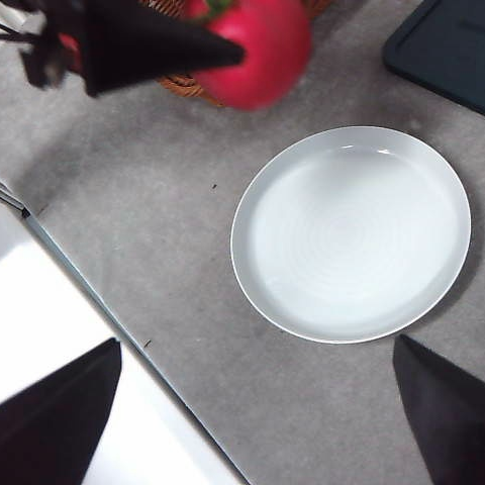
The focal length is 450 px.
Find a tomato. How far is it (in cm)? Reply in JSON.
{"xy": [256, 51], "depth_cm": 25.8}
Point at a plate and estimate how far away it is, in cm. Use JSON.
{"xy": [351, 233], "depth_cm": 36.7}
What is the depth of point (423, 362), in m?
0.103
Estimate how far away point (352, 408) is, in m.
0.319
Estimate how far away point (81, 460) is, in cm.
10.1
